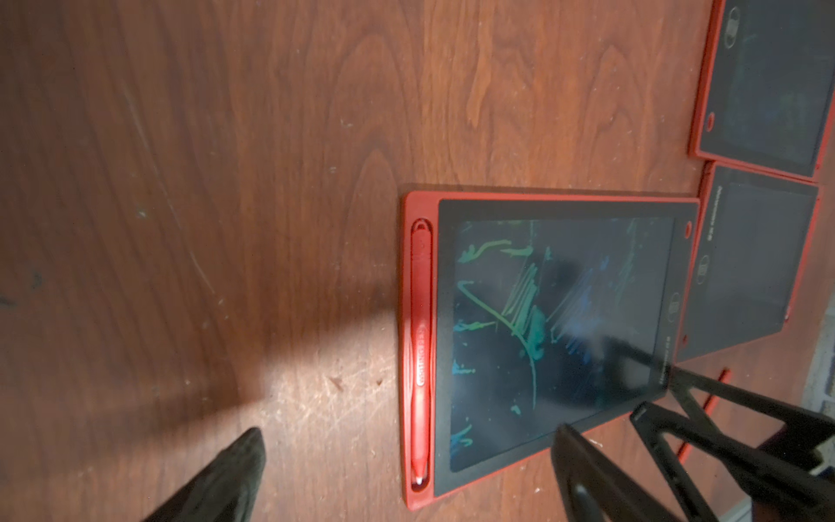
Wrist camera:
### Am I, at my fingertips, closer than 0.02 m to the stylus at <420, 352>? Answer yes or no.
no

